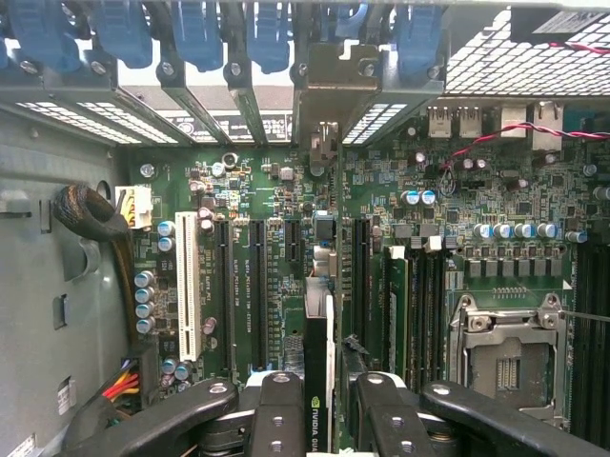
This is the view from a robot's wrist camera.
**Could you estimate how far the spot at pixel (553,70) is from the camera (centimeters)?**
15.5cm, roughly.

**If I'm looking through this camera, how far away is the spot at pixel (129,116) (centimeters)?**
Around 14.9cm.

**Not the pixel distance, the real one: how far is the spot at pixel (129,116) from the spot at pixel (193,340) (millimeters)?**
The distance is about 127mm.

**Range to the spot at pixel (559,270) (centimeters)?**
It's about 23.3cm away.

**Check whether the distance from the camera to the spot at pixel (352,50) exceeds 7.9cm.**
Yes

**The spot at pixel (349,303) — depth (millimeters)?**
The camera is 228mm from the spot at pixel (349,303).

